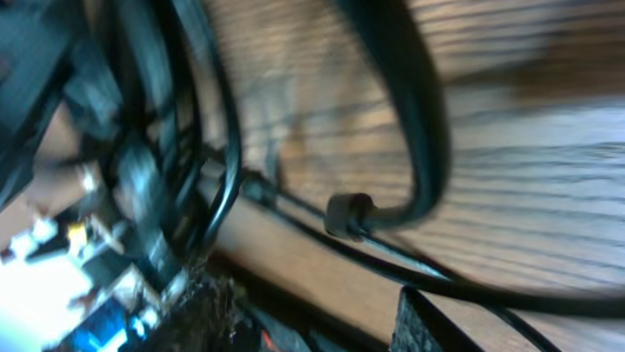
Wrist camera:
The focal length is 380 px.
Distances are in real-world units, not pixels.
The point at (x=486, y=146) and the point at (x=565, y=134) are 0.8 in apart.
The distance of the point at (x=390, y=141) from the point at (x=456, y=279) is about 2.8 in.
Seen from the camera, the point at (x=456, y=279) lies further off than the point at (x=565, y=134) by about 2.8 in.
Between the point at (x=486, y=146) and the point at (x=203, y=99), the one closer to the camera is the point at (x=486, y=146).
In camera coordinates, the point at (x=247, y=303) has a depth of 14.2 in.
The camera's distance to the point at (x=194, y=19) is greater than its distance to the point at (x=390, y=141) by 1.0 in.
